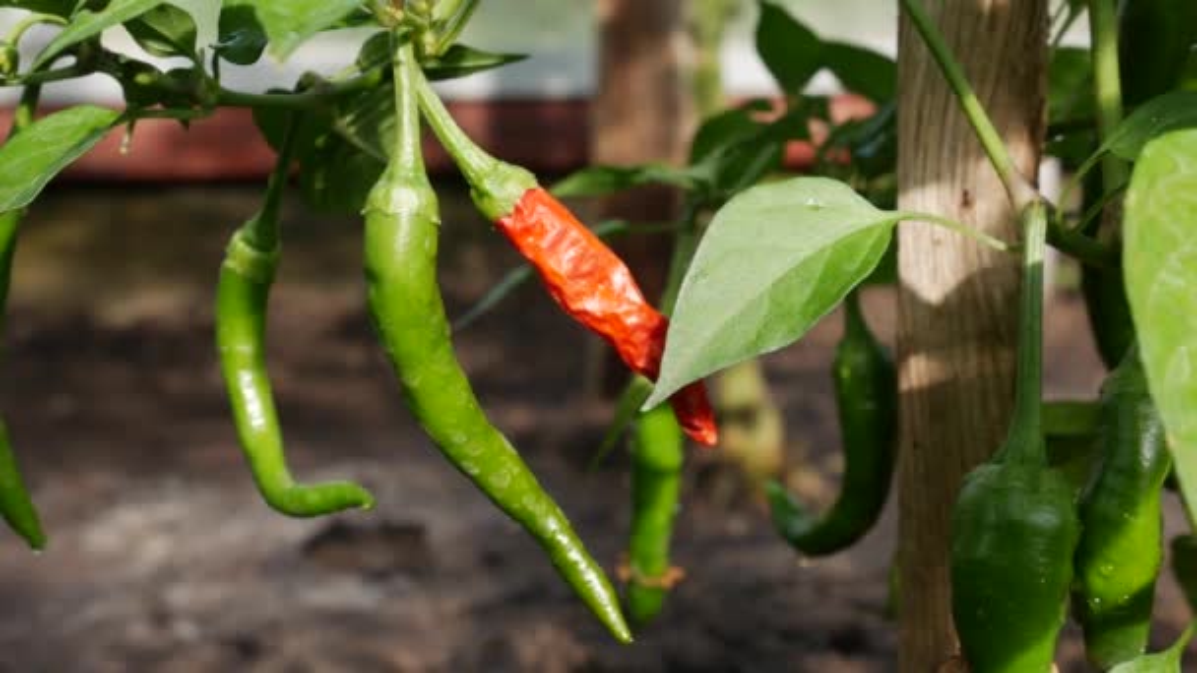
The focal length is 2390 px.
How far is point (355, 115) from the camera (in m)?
0.60
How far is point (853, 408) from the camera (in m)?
0.67
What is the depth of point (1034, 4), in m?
0.56
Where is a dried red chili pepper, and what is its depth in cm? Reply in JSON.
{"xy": [569, 264], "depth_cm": 56.5}
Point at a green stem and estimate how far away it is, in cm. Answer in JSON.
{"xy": [1030, 345], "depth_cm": 49.7}
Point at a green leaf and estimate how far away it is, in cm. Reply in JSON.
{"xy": [770, 274], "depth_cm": 48.0}
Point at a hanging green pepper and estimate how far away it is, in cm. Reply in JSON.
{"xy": [436, 359], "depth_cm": 53.3}
